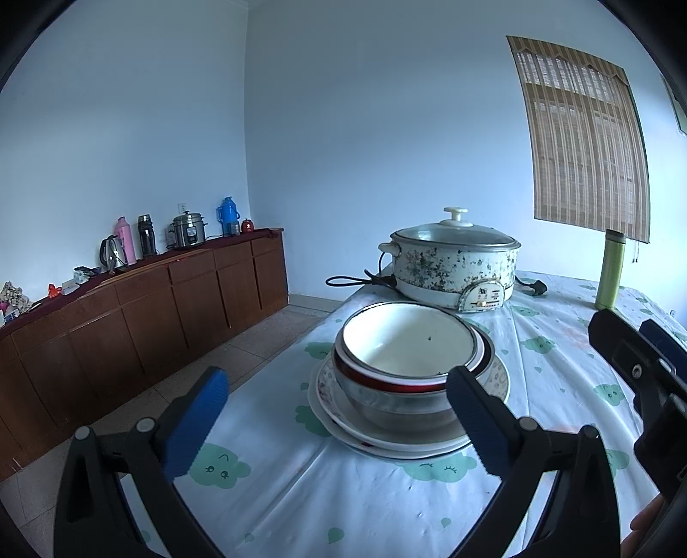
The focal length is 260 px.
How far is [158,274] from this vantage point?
1426mm

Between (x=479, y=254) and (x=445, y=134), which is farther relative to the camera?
(x=445, y=134)

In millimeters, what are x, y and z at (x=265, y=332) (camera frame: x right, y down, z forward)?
(-594, 334, 2159)

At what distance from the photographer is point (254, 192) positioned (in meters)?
2.49

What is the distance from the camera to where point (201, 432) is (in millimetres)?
76

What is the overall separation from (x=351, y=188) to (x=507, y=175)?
122.1cm

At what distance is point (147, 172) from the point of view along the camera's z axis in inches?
59.10

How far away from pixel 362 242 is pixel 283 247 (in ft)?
2.74

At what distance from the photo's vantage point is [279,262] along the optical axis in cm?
250.3

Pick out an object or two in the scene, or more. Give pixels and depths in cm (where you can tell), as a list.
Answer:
- wooden sideboard [150, 301]: 139.9 cm
- steel bowl [395, 401]: 14.7 cm
- electric cooker [453, 262]: 40.7 cm
- white bowl [408, 339]: 24.0 cm
- green flask [610, 271]

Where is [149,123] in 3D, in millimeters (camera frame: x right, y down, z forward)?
(-1506, -1373, 1378)

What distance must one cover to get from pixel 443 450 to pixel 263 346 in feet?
6.36

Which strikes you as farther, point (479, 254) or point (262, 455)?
point (479, 254)

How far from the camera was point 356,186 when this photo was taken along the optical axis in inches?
77.59

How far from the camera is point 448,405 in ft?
0.47

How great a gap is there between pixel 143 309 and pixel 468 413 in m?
1.81

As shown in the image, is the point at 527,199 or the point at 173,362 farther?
the point at 173,362

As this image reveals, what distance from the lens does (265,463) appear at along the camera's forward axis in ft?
0.60
